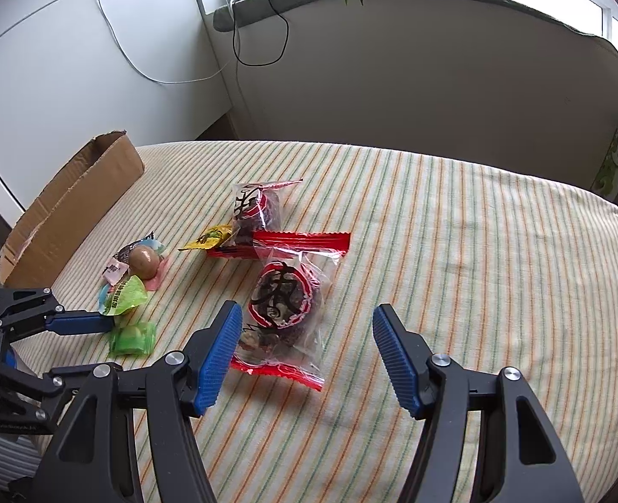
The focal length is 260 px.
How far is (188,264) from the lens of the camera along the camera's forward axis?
0.183 m

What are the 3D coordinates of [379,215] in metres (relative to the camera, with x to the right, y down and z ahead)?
(0.050, -0.025, 0.179)

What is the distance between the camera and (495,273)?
0.135 m

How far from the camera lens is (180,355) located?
0.075 meters

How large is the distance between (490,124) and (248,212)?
1.934ft

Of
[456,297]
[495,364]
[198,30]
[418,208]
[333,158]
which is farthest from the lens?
[198,30]

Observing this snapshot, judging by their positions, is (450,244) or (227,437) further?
(450,244)

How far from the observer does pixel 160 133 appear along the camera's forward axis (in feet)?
1.653

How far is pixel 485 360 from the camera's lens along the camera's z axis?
10.9cm

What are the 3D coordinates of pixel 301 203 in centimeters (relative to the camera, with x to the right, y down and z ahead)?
(-0.6, -3.7, 19.9)

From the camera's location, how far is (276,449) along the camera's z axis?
4.02 inches

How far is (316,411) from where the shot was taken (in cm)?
11.3

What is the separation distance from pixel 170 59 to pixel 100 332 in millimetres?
620

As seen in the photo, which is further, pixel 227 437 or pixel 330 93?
pixel 330 93

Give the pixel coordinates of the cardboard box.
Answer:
(69, 209)

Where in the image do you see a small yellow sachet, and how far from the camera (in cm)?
[210, 239], 16.9 cm

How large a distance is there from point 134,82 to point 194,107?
0.200 m

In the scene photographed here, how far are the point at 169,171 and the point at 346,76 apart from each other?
45.2 cm

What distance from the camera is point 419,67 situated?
413mm
